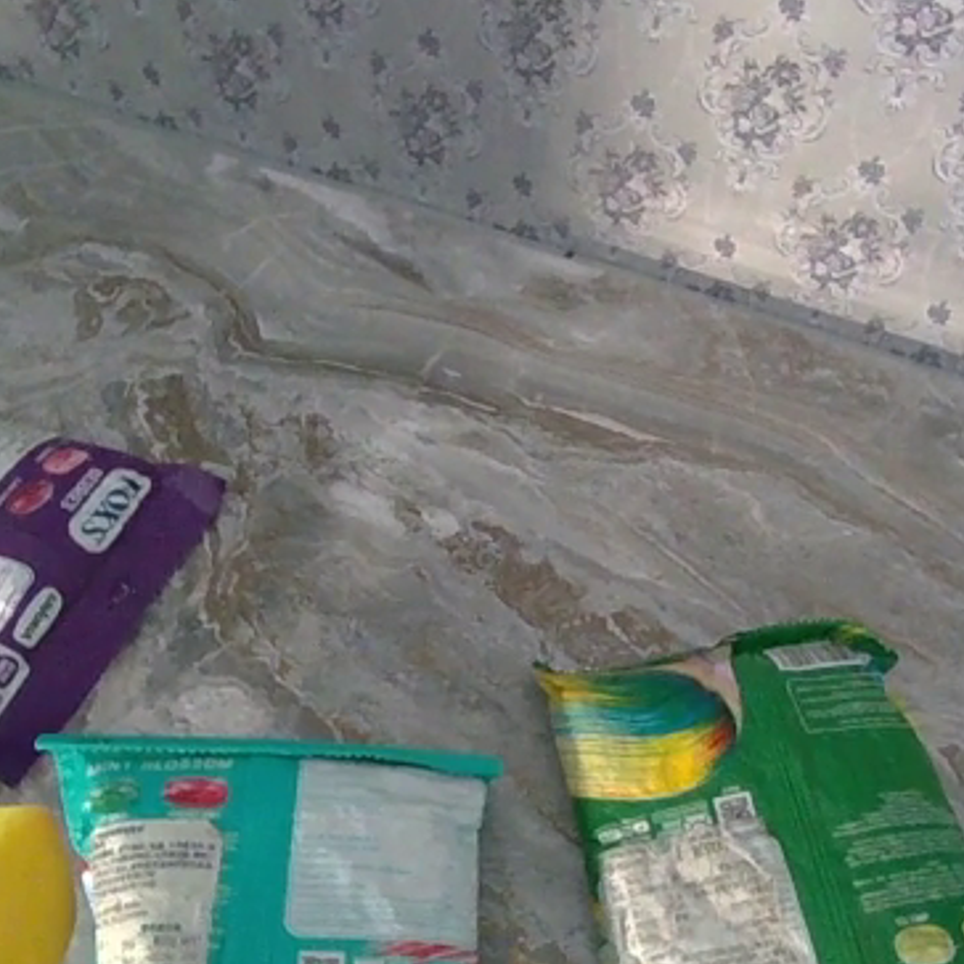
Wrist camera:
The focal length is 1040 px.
To centre the teal packet located at [282, 888] in the frame, would a left or right pan of the camera help?
Left
After giving the photo a quarter turn to the right, is the gripper below or above the teal packet located at [282, 888]?
Below
From the camera's view, which side of the green packet located at [806, 933], right or left, is nearer to the gripper?
Left
